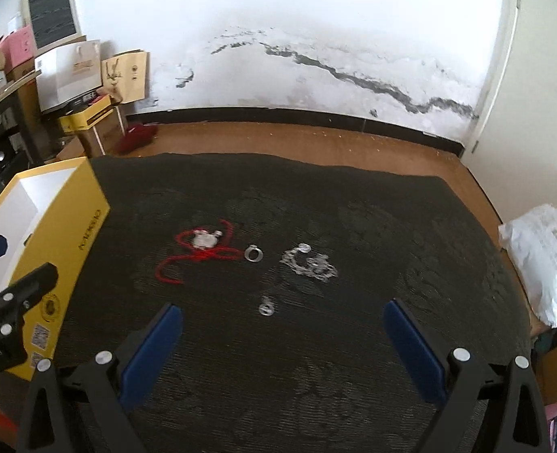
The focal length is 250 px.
* **the dark desk near (322, 394) distance to camera:** 196 mm
* **3D dist the yellow box near (77, 248) to the dark desk near (322, 394):** 356 mm
* **distance from camera to pixel (407, 265):** 299 mm
* **the yellow box near (77, 248) depth from viewpoint:** 260 mm
* **camera-nearest of pixel (309, 95) and pixel (242, 239):** pixel (242, 239)
* **distance from camera to pixel (246, 134):** 1401 mm
* **camera range to pixel (295, 408):** 187 mm
* **distance camera to pixel (363, 40):** 1062 mm
